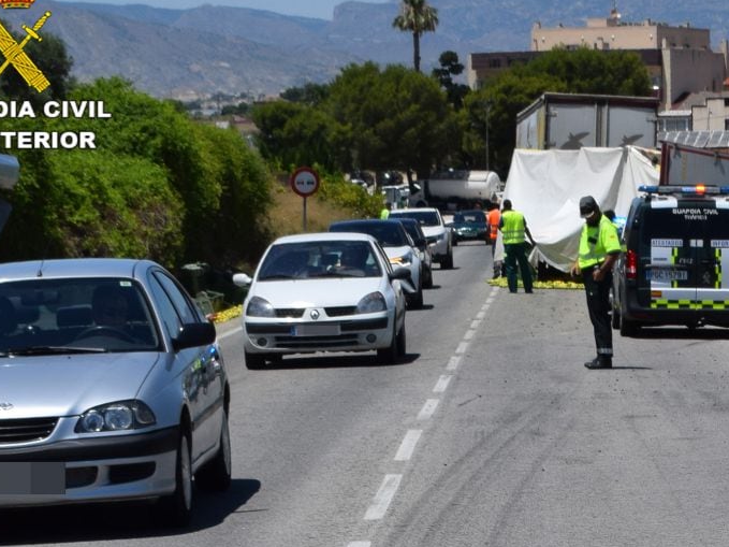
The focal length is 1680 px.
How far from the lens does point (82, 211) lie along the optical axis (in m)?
27.8

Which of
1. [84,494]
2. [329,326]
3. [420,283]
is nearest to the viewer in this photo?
[84,494]

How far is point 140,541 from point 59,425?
0.91 meters

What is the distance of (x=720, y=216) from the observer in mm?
23936

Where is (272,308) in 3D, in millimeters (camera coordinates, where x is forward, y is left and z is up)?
(19497, 1067, -410)

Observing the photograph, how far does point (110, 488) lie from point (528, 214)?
99.0ft

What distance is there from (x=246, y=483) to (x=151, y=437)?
96.0 inches

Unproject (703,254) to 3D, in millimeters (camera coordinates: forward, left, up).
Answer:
(23759, -4830, 275)

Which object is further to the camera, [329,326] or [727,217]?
[727,217]

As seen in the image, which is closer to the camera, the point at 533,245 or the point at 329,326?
the point at 329,326

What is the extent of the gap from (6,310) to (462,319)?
18638 millimetres

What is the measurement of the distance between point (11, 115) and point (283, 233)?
83.7 feet

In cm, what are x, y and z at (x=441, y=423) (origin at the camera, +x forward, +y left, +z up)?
(1419, -65, -127)

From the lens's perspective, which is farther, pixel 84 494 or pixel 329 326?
pixel 329 326

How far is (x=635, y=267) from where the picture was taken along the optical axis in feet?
78.0

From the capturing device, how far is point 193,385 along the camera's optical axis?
999 centimetres

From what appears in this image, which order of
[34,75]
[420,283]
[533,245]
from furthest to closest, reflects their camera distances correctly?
[34,75] > [533,245] > [420,283]

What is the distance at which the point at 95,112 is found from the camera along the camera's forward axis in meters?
34.7

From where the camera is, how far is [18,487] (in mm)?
8822

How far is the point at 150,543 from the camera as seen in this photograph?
9.24 m

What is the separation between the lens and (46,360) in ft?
31.3

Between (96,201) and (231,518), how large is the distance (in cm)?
2011

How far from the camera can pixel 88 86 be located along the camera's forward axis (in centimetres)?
3656
